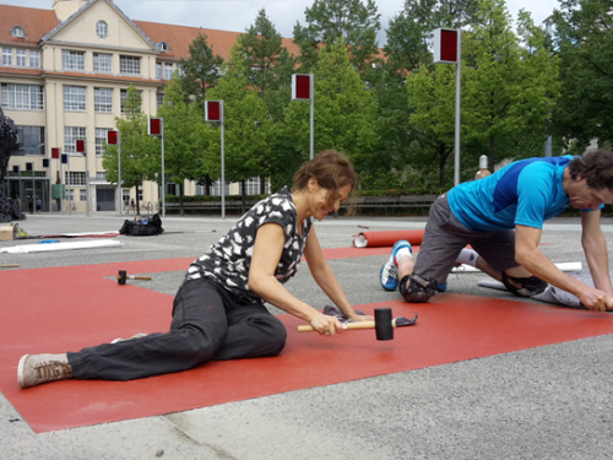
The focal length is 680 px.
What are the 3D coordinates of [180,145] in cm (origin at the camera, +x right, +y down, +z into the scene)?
(-781, -525, 4236)

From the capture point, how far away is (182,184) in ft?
138

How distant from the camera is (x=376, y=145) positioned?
32.9 m

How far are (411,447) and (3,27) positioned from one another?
7171cm

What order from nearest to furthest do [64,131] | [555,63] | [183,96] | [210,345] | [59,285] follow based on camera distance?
[210,345]
[59,285]
[555,63]
[183,96]
[64,131]

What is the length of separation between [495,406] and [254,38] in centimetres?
5119

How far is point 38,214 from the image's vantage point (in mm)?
55175

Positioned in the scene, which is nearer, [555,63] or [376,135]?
[555,63]

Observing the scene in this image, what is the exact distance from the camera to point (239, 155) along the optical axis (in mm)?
36276

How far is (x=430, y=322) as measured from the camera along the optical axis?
4901mm

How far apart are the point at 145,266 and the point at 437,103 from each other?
21308mm

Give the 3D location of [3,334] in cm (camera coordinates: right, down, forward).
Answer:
(-207, 71, 464)

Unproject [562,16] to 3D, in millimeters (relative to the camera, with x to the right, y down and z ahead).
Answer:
(12638, -10548, 33919)

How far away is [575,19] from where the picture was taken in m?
31.5

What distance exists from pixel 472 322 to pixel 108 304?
3.07 metres

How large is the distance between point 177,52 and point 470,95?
5273 centimetres

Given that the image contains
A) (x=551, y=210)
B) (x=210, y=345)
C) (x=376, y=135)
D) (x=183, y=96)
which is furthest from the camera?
(x=183, y=96)

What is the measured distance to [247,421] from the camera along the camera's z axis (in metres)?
2.73

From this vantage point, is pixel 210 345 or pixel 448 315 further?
pixel 448 315

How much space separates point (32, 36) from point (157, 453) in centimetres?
7041

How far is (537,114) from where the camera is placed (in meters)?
25.5

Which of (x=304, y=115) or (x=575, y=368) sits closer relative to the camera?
(x=575, y=368)

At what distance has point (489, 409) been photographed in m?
2.87
